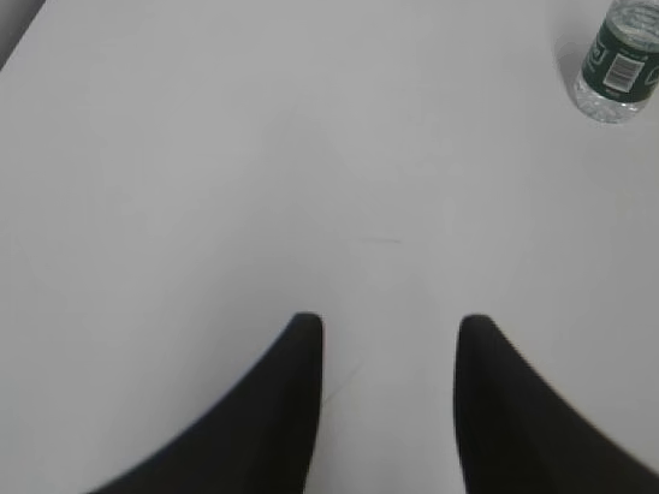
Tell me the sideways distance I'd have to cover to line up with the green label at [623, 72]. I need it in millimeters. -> 176 mm right
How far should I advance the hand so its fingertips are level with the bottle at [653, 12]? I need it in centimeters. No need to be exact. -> ~34 cm
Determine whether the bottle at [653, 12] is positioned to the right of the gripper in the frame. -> yes
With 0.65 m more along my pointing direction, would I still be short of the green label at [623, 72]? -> no
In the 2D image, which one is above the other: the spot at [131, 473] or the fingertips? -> the fingertips
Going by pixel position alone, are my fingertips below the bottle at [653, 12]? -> yes
